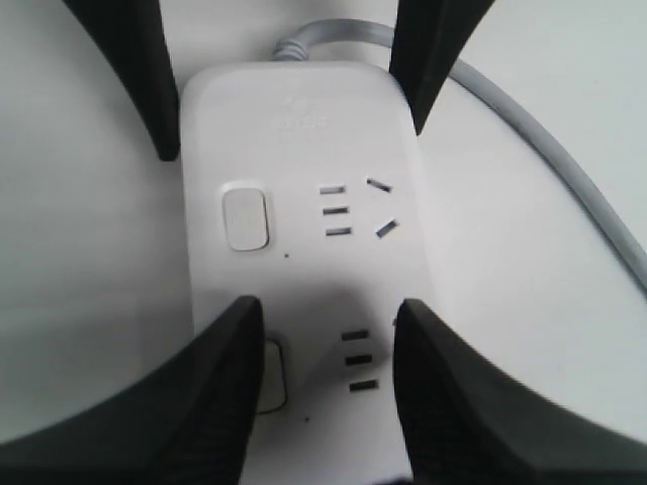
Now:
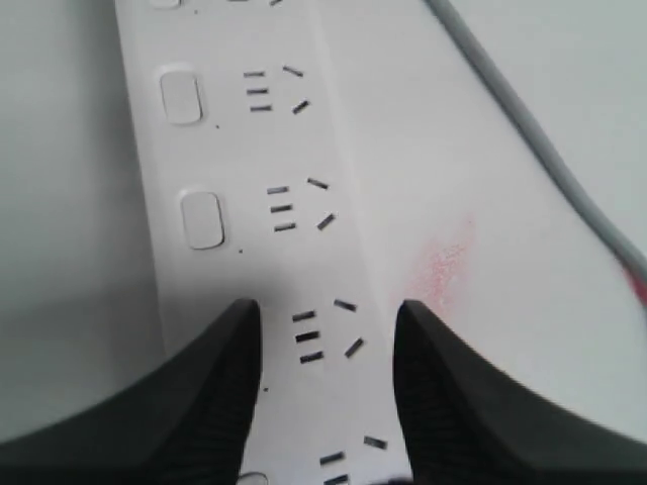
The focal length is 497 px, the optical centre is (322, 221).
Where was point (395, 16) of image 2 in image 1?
[524, 195]
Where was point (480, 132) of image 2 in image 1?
[633, 352]
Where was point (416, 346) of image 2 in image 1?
on the gripper
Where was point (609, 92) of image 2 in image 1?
out of view
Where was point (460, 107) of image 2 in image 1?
[607, 318]
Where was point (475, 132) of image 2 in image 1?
[626, 353]
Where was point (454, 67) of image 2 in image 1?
[599, 261]
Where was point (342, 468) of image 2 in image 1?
out of view
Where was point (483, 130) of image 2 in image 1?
[637, 349]
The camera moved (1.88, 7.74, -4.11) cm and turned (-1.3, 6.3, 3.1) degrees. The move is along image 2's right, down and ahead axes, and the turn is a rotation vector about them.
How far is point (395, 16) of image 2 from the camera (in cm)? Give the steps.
Same point in image 1: (524, 195)
Lens distortion: small
With the camera's turn undone = (524, 195) rotated by (1.3, -6.3, -3.1) degrees = (461, 176)
Parallax in y = 176 - 16 = 160 px
Pixels from centre = 176 - 221 = -45 px
Depth = (focal length * move down - pixels from centre * move ahead) / parallax = (497 * 7.74 - (-45) * (-4.11)) / 160 = (3846.78 - 184.95) / 160 = 3661.83 / 160 = 22.9 cm
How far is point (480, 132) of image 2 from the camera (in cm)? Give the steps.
Same point in image 1: (633, 352)
Lens distortion: small
With the camera's turn undone = (633, 352) rotated by (1.3, -6.3, -3.1) degrees = (566, 318)
Parallax in y = 318 - 132 = 186 px
Pixels from centre = 318 - 221 = 97 px
Depth = (focal length * move down - pixels from centre * move ahead) / parallax = (497 * 7.74 - 97 * (-4.11)) / 186 = (3846.78 - (-398.67)) / 186 = 4245.45 / 186 = 22.8 cm
